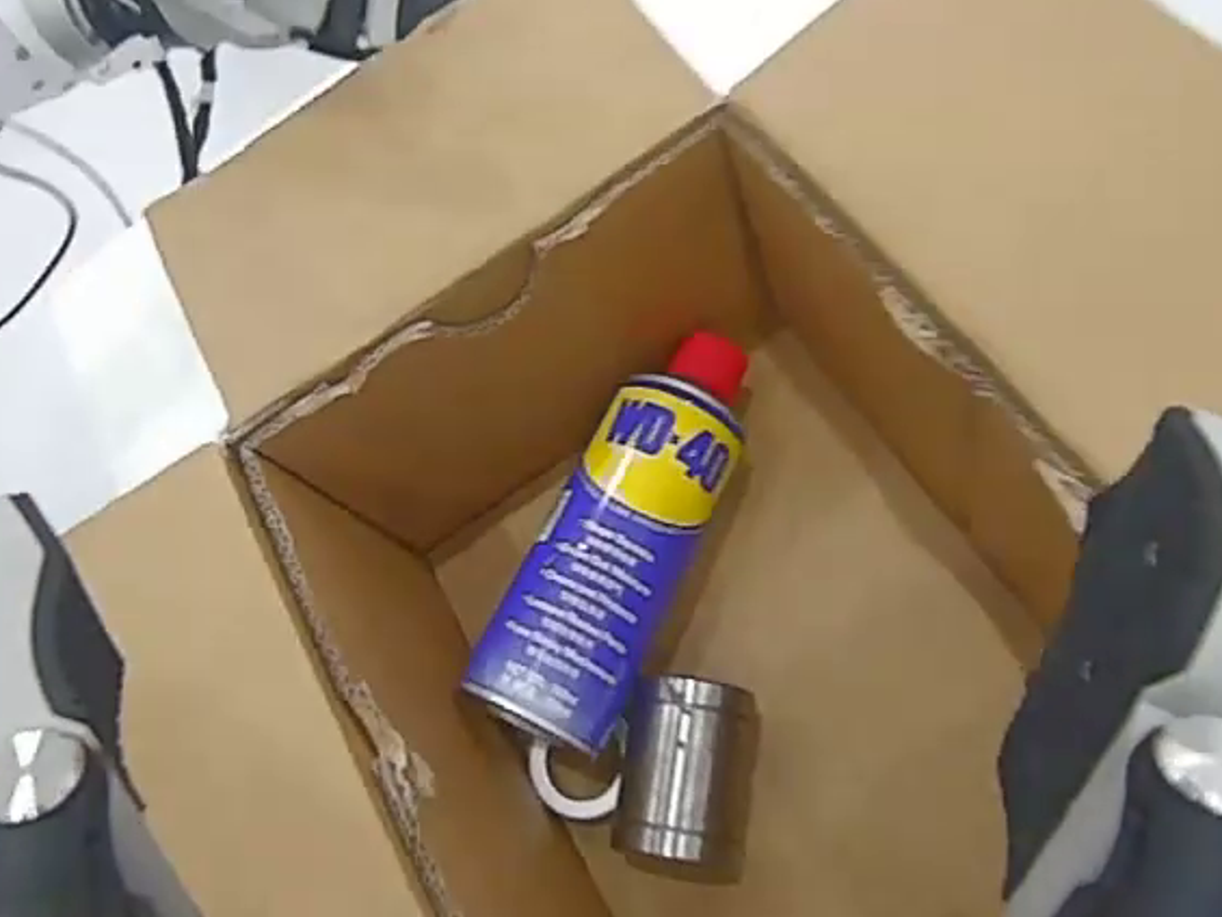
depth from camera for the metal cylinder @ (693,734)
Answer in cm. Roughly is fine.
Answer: approximately 41 cm
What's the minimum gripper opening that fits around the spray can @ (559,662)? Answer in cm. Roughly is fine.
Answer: approximately 6 cm
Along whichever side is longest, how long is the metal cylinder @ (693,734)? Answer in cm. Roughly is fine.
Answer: approximately 8 cm
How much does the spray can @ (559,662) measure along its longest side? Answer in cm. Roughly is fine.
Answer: approximately 19 cm
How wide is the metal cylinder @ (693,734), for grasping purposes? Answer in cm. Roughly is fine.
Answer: approximately 5 cm
